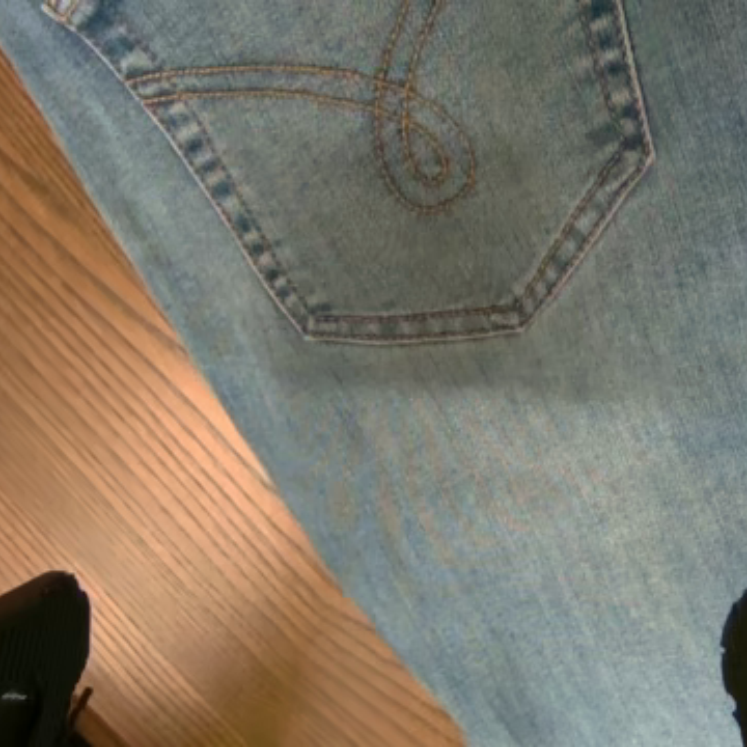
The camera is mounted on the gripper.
Question: Is the jeans at pixel (x=609, y=289) more than 400mm from the gripper's fingertips in a straight line?
[a] No
[b] Yes
Answer: [a]

Question: quick one: in the image, would the back pocket go down or up to get to the jeans at pixel (x=609, y=289)?
[a] up
[b] down
Answer: [b]

Question: For lining up with the back pocket, which lateral direction is correct for the gripper?
[a] left
[b] right
Answer: [b]

